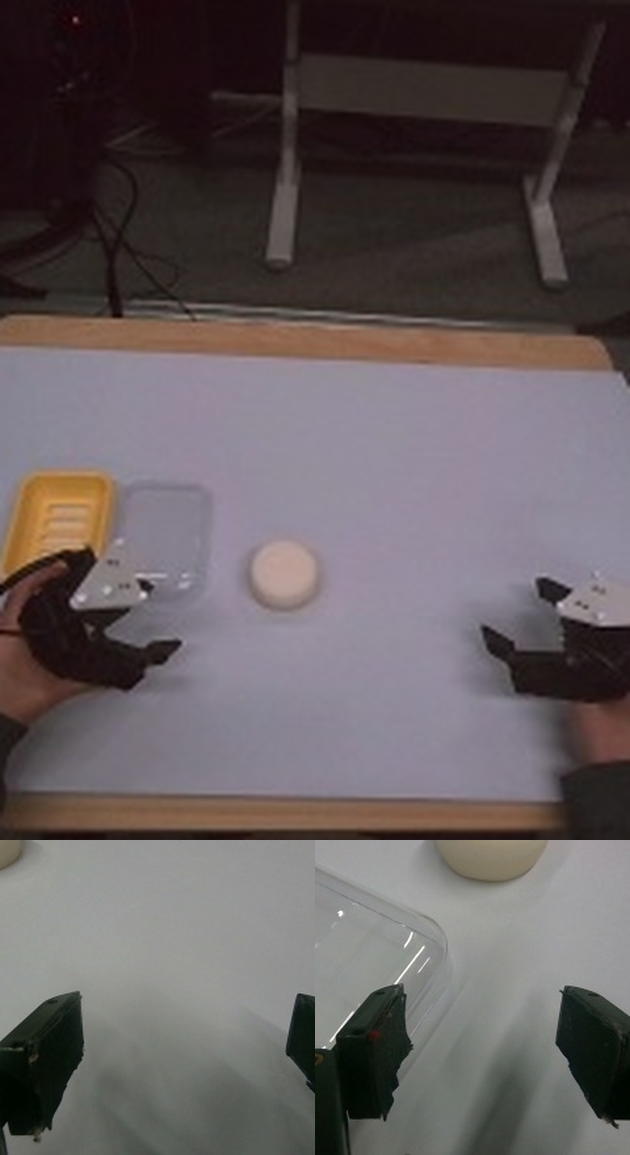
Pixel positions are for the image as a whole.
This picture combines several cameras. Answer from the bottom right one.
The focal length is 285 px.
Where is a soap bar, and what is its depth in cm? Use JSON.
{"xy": [491, 856], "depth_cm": 14.5}
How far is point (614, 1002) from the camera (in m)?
0.134
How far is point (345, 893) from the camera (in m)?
0.173
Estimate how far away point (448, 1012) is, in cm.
13.9
